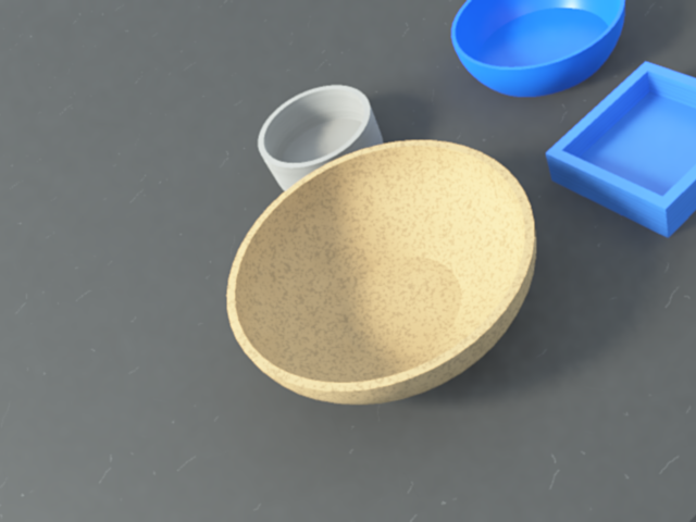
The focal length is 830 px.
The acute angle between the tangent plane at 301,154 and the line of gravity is 90 deg.
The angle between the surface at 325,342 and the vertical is 65 deg.
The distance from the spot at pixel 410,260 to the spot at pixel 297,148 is 13.6 centimetres.
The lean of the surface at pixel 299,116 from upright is 1 deg.
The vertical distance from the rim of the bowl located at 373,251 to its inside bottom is 4.3 centimetres.
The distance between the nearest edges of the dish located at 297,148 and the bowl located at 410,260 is 2.8 centimetres.
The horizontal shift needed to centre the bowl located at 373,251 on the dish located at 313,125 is 13.9 centimetres.
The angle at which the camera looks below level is 45 deg.
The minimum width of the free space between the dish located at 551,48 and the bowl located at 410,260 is 7.8 centimetres.
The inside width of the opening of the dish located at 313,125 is 6.6 centimetres.
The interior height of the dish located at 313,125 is 2.4 centimetres.
